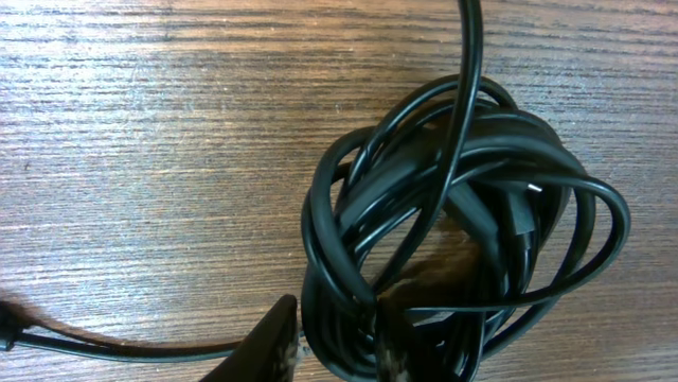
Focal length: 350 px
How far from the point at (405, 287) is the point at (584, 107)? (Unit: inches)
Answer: My estimate is 3.2 inches.
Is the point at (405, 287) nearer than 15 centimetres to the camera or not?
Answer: yep
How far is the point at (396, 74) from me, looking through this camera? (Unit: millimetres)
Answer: It's 97 millimetres away.
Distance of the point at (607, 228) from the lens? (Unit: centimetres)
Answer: 12.4 centimetres from the camera.
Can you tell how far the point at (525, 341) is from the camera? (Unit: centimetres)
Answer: Around 13.5 centimetres.
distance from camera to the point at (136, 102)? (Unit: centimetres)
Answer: Approximately 9.1 centimetres.
